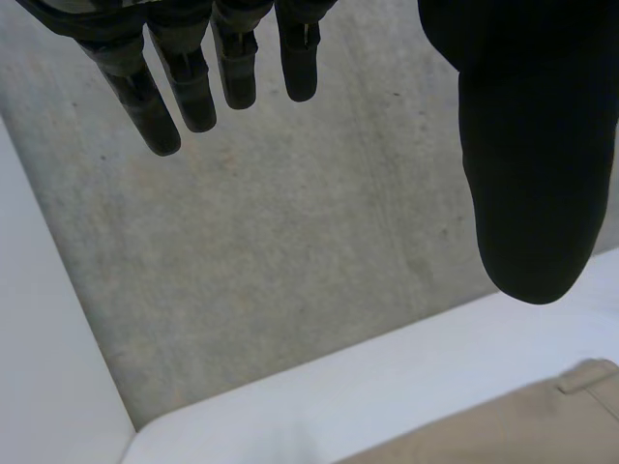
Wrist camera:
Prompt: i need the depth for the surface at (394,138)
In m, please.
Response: 0.699 m.

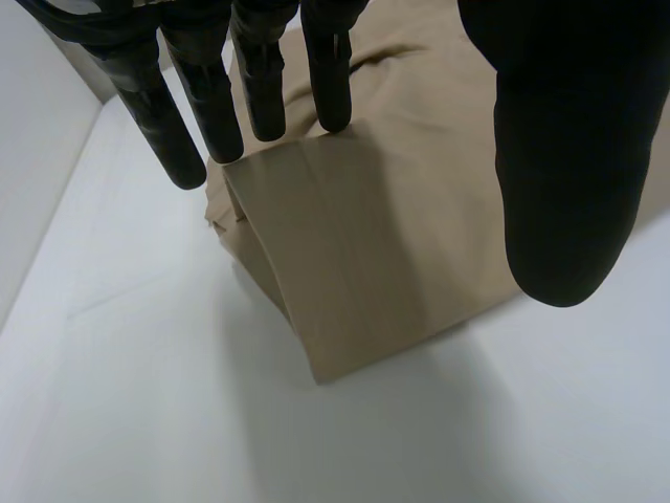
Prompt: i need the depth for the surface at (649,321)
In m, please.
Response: 0.212 m.

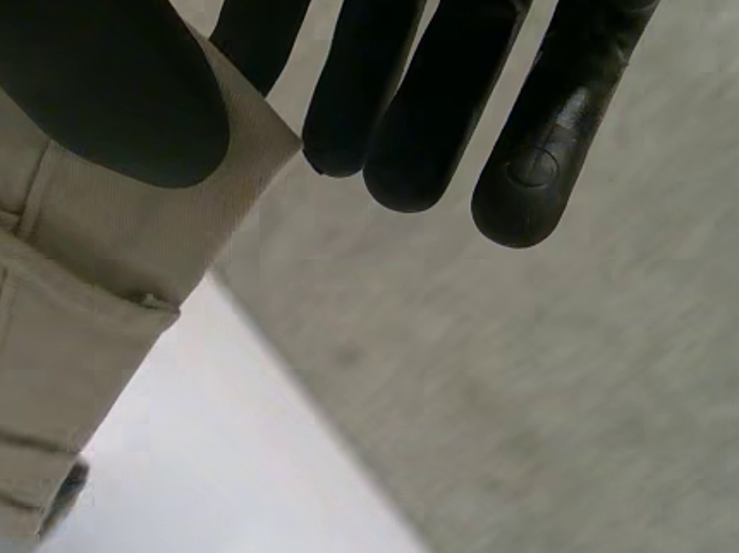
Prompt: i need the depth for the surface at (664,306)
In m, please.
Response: 0.679 m.

